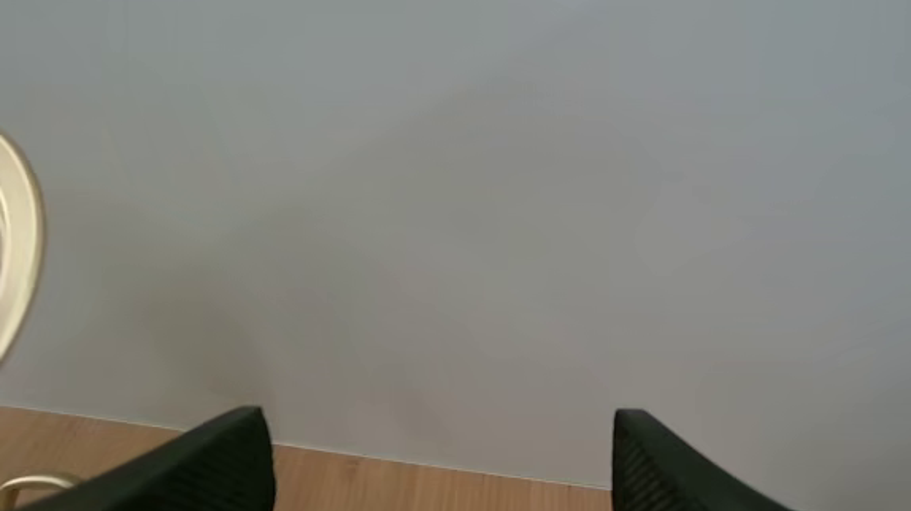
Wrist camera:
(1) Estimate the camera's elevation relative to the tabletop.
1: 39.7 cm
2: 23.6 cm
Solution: 1
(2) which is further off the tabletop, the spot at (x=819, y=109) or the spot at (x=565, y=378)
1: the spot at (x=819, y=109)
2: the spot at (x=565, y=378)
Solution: 1
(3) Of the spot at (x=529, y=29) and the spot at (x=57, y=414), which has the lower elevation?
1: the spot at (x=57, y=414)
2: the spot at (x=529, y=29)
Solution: 1
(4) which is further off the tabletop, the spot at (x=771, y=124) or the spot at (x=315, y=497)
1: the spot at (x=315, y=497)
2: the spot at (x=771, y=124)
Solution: 2
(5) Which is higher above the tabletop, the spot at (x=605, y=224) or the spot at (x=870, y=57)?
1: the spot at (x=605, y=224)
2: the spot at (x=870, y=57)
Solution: 2
